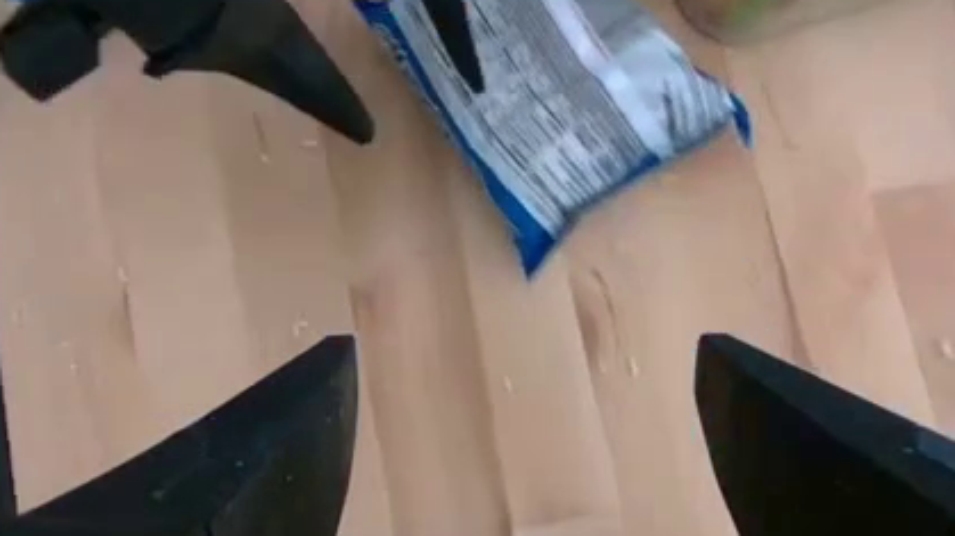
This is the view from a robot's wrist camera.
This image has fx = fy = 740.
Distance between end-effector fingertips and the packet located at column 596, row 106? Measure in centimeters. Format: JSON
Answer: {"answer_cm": 20}
